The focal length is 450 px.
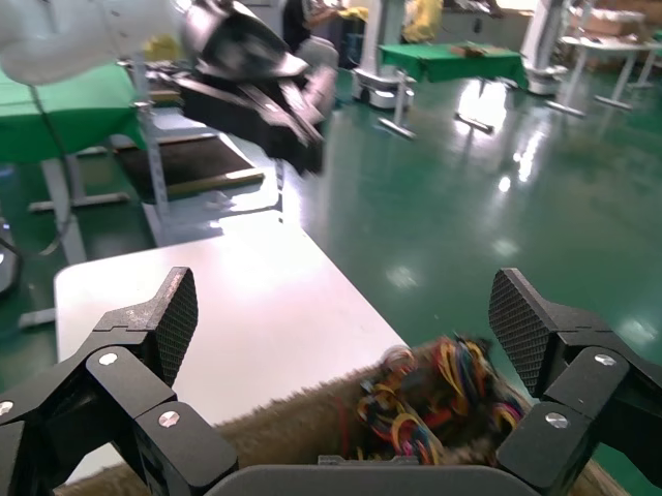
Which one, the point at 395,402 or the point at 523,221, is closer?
the point at 395,402

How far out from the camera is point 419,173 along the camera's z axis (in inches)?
118.85

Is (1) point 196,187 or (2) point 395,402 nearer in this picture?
(2) point 395,402

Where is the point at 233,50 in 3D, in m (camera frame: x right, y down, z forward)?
(-0.072, -0.146, 0.331)

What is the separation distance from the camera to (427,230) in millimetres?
2399

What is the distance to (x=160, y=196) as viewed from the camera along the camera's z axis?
1460mm

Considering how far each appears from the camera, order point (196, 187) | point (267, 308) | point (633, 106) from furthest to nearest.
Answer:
point (633, 106) → point (196, 187) → point (267, 308)

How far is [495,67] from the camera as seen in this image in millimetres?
3322

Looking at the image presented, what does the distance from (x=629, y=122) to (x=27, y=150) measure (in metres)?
4.62

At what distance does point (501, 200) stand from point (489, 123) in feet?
4.92

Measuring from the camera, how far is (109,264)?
98.6cm

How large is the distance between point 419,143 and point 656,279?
184.3cm

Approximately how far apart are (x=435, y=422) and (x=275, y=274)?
0.58 metres

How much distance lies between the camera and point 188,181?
167.5cm

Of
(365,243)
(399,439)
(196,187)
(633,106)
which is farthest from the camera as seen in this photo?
(633,106)

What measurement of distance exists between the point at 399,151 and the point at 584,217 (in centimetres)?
130.4

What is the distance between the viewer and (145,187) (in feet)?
5.10

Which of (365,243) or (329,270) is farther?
(365,243)

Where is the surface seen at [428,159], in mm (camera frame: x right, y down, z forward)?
(683, -620, 3203)

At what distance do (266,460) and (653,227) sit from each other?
2.86m

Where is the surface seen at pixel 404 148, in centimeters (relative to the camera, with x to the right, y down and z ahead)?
(54.8, -74.2, 339.3)

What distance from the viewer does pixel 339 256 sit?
2.17m

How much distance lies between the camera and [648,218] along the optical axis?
264.0 cm
